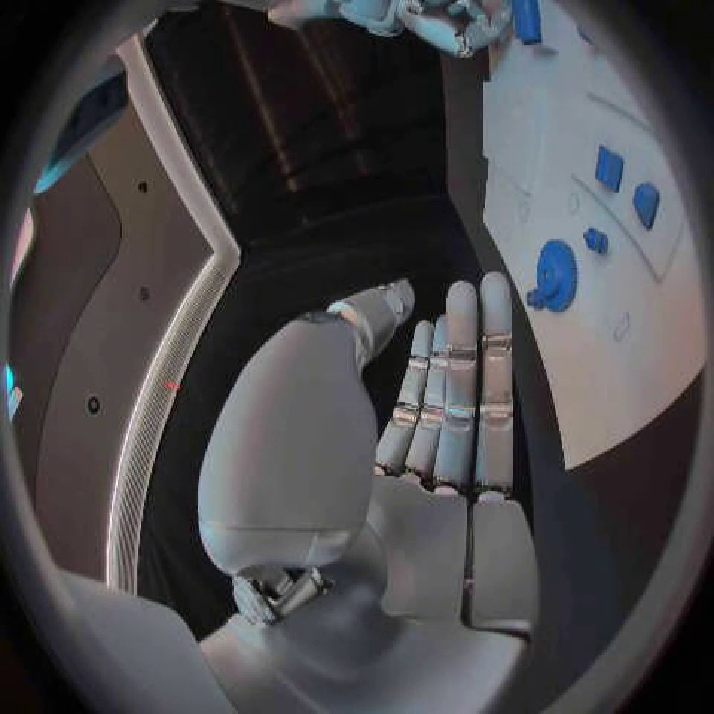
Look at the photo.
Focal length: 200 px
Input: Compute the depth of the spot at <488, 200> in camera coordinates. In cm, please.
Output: Approximately 29.8 cm.
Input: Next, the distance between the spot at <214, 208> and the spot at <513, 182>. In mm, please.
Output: Estimated: 2019 mm.
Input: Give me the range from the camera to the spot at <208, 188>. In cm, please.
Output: Estimated at 122.6 cm.
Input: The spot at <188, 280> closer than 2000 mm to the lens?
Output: Yes
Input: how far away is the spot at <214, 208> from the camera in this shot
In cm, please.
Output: 131.0 cm from the camera.
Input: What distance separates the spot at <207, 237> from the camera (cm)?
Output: Roughly 132.8 cm.
